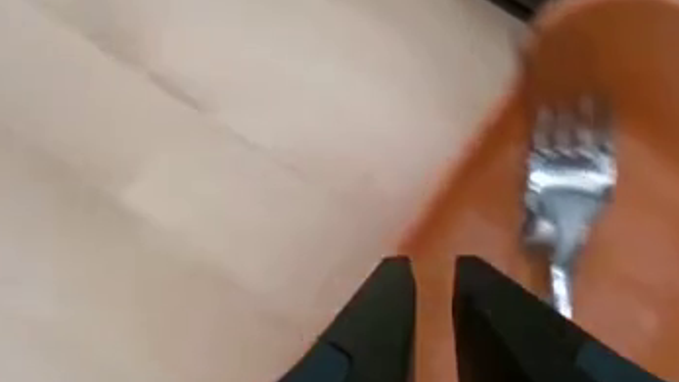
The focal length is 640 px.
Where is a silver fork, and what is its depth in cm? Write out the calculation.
Position in the image: (572, 165)
Opposite edges: (524, 202), (602, 209)
Apparent size = √((602 − 524)² + (209 − 202)²) = 78 px
True size ≈ 2.4 cm
Distance = focal length × true size ÷ apparent size = 640 × 2.4 ÷ 78 = 19.7 cm
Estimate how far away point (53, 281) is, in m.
0.248
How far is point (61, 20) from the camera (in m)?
0.258
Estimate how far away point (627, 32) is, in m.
0.188
